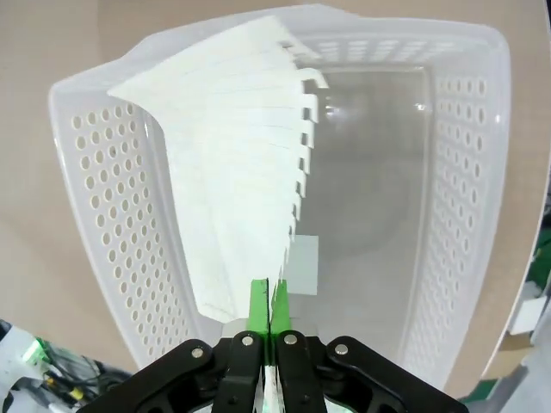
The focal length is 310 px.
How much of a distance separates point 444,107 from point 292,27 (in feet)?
0.314

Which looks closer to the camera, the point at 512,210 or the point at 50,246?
the point at 512,210

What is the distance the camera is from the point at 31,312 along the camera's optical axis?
0.355 m

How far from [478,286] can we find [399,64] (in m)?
0.125

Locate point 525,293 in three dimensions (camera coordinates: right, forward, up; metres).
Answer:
(0.890, 0.831, -0.280)

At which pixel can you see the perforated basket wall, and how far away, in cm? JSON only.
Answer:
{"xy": [113, 216], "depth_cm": 17.6}

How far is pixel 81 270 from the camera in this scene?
27.7 cm

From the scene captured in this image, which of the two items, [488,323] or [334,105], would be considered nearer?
[334,105]

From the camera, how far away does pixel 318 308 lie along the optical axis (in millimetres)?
232

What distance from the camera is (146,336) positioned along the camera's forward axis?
0.671 feet

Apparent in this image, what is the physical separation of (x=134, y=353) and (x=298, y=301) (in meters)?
0.128

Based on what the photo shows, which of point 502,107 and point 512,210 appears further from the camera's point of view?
point 512,210

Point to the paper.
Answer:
[233,172]

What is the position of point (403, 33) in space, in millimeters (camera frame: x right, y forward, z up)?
(48, 96, 68)

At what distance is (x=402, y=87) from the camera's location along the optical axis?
0.159 m

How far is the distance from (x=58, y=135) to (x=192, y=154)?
0.267ft

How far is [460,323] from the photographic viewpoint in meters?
0.133

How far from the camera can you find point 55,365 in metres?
0.643

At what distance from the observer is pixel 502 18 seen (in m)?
0.125
